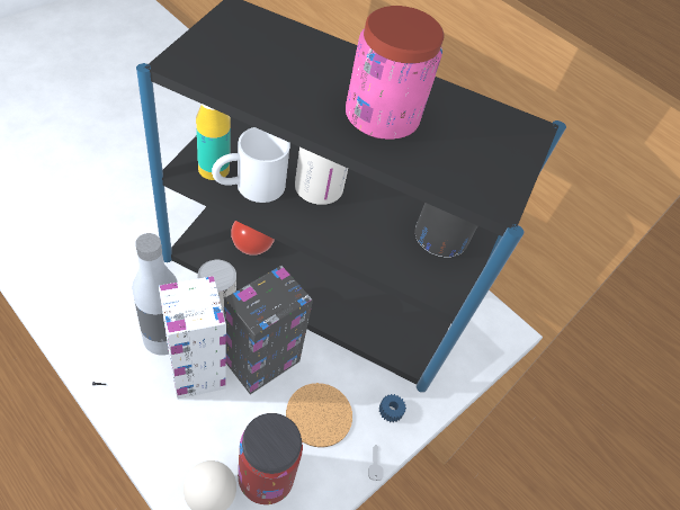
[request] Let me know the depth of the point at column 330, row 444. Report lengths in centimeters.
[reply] About 85.6 centimeters
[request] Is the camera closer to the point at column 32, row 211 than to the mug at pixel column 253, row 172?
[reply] No
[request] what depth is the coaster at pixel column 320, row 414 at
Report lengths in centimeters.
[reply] About 87.9 centimeters
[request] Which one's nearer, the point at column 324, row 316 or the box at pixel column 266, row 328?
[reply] The box at pixel column 266, row 328
